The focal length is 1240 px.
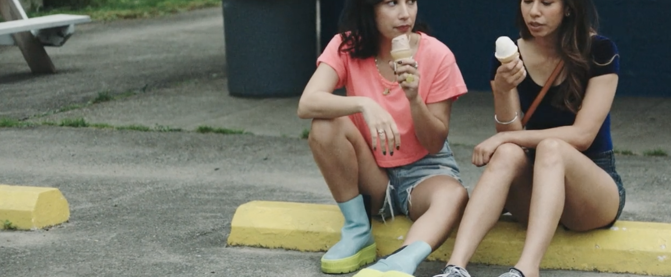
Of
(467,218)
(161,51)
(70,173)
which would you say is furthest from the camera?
(161,51)

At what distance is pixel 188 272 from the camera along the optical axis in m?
4.74

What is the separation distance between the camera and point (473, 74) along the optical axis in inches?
367

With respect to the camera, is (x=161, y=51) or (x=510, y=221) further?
(x=161, y=51)

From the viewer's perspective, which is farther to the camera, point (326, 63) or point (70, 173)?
point (70, 173)

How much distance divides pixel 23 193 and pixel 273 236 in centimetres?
124

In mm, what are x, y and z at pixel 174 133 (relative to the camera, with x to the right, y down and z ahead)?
(-1014, -30, 7912)

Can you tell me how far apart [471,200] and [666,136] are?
3.53 meters

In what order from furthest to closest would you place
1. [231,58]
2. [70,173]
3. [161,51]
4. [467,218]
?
1. [161,51]
2. [231,58]
3. [70,173]
4. [467,218]

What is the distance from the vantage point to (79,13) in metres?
16.5

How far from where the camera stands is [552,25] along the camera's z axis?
4.29 metres

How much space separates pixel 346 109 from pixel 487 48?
4981 mm

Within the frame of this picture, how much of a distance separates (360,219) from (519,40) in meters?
0.88

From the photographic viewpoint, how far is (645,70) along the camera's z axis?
28.8ft

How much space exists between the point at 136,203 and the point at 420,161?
193cm

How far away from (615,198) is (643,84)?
15.1 feet

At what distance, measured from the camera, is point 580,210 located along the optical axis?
4.38m

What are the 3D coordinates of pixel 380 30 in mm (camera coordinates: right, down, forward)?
(163, -390, 4500)

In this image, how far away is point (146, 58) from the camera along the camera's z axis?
11.9 m

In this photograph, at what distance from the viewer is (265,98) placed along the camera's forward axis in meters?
9.24

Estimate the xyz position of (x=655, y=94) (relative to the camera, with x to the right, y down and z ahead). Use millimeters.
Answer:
(2289, -317, 8803)

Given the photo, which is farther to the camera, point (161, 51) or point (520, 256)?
point (161, 51)

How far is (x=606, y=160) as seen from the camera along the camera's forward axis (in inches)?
176
